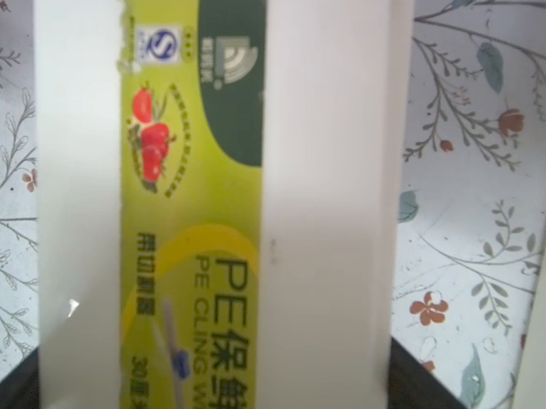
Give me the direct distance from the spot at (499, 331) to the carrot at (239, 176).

I can't find the carrot in this picture.

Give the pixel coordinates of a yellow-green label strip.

(192, 202)

